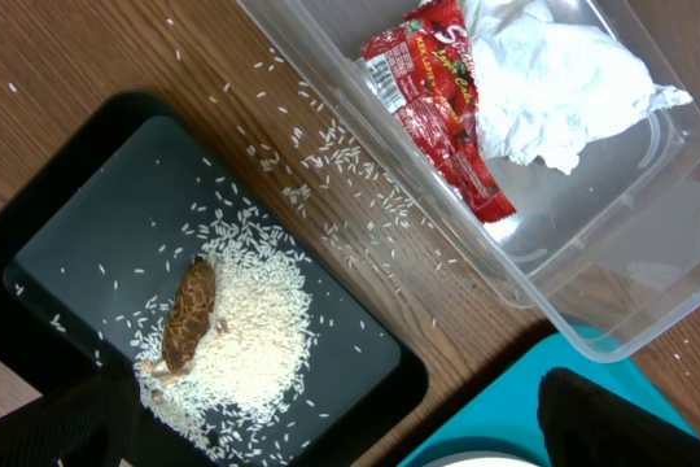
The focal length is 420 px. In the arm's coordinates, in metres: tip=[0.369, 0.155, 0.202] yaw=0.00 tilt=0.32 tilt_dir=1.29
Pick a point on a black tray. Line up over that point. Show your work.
Black tray: at (49, 234)
Going straight down, the gripper lands at: (313, 239)
Offset right in the image ≈ -0.178 m
Offset up in the image ≈ 0.004 m
Image right, in the arm's axes = (cos(yaw), sin(yaw)) = (cos(0.00), sin(0.00)) = (1.000, 0.000)
Image up, in the arm's axes = (-sin(yaw), cos(yaw)) = (0.000, 1.000)
Move = offset right × image right + offset up × image up = -0.178 × (1.000, 0.000) + 0.004 × (0.000, 1.000) = (-0.178, 0.004) m
New position = tip + move = (0.369, 0.155) + (-0.178, 0.004) = (0.191, 0.159) m
Distance to move = √((-0.178)² + 0.004²) = 0.178 m
Lined up already (within 0.02 m)? 0.178 ≥ 0.02, so no
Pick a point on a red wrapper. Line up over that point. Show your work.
Red wrapper: at (419, 59)
Going straight down, the gripper lands at: (313, 239)
Offset right in the image ≈ 0.060 m
Offset up in the image ≈ 0.114 m
Image right, in the arm's axes = (cos(yaw), sin(yaw)) = (cos(0.00), sin(0.00)) = (1.000, 0.000)
Image up, in the arm's axes = (-sin(yaw), cos(yaw)) = (0.000, 1.000)
Move = offset right × image right + offset up × image up = 0.060 × (1.000, 0.000) + 0.114 × (0.000, 1.000) = (0.060, 0.114) m
New position = tip + move = (0.369, 0.155) + (0.060, 0.114) = (0.429, 0.269) m
Distance to move = √(0.060² + 0.114²) = 0.129 m
Lined up already (within 0.02 m)? 0.129 ≥ 0.02, so no
